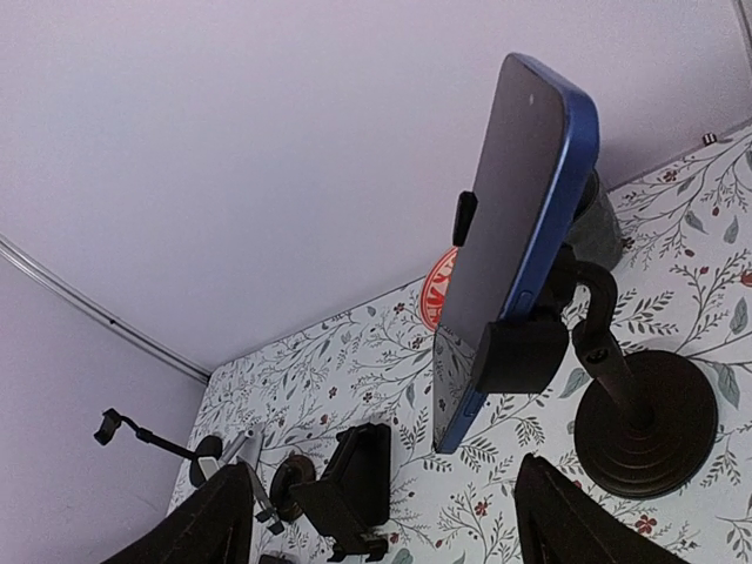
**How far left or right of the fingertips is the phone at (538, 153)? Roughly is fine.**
right: 34 millimetres

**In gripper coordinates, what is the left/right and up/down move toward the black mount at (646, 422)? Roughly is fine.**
right: 181 millimetres, down: 93 millimetres

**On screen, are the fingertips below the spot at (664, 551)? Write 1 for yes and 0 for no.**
0

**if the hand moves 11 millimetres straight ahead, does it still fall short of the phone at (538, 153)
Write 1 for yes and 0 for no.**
1

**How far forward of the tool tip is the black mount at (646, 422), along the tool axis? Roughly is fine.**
around 93 millimetres

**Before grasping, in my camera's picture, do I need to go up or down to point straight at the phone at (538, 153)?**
up

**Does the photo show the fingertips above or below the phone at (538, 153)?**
below

